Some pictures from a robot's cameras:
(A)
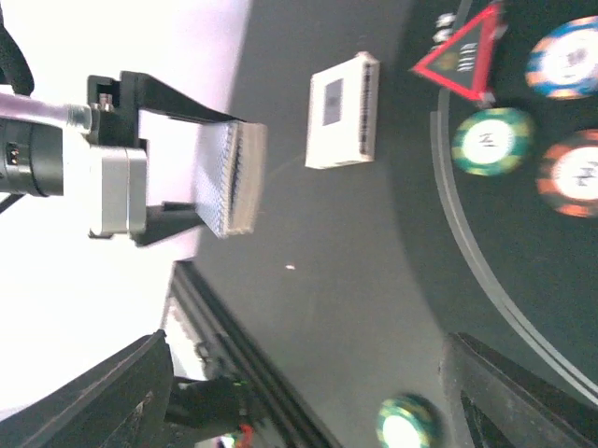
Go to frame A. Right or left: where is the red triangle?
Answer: right
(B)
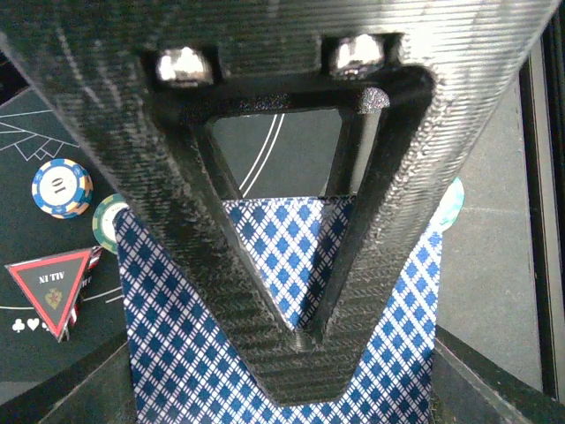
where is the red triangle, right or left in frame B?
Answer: left
